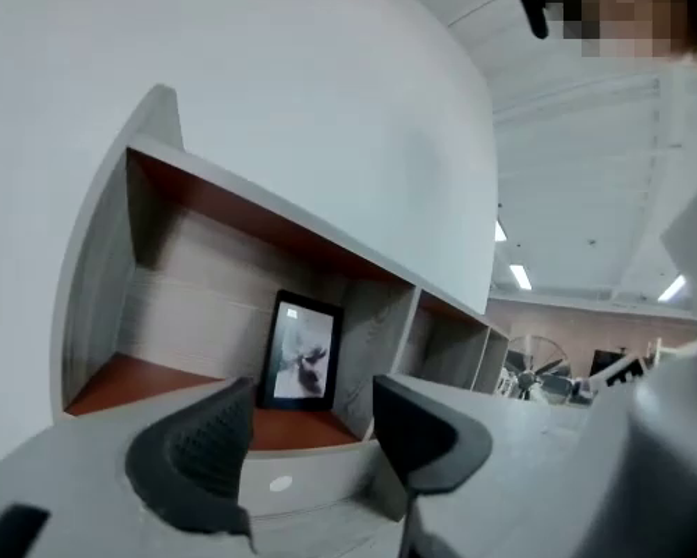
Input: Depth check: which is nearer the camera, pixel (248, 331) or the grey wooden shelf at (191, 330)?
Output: the grey wooden shelf at (191, 330)
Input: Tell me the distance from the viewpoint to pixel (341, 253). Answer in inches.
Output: approximately 8.2 in
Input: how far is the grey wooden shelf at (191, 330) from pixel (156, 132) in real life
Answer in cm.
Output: approximately 22.0 cm
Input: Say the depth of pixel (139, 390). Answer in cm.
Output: approximately 13.6 cm
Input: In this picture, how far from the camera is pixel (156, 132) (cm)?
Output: approximately 9.9 cm
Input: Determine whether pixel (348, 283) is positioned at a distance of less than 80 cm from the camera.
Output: yes
